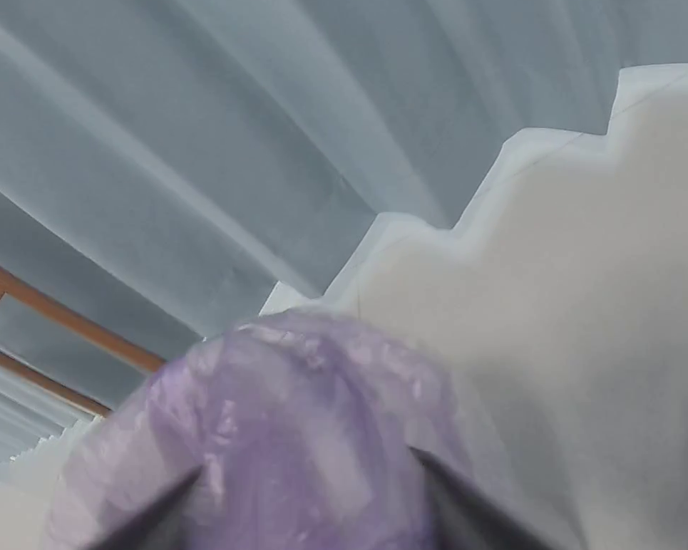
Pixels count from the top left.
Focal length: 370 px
Input: Give the depth of the spot at x=443, y=30 relative to the camera. Use inches. Leave out the unit.
Output: 13
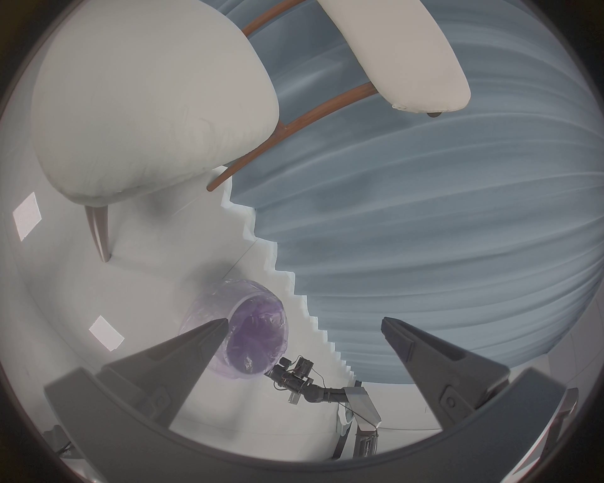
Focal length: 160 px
Input: Give the depth of the spot at x=196, y=124 relative to the camera. Use inches. Leave out the unit.
Output: 4
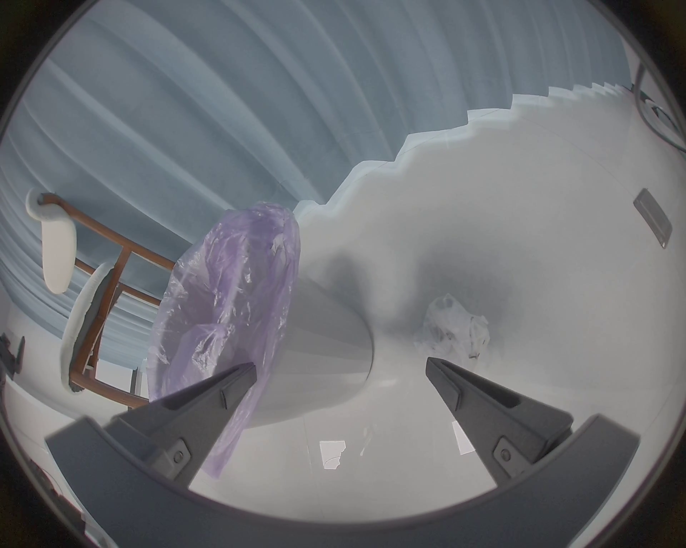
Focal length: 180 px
Input: Give the depth of the spot at x=249, y=193 relative to the camera. Use inches. Leave out the unit.
Output: 17
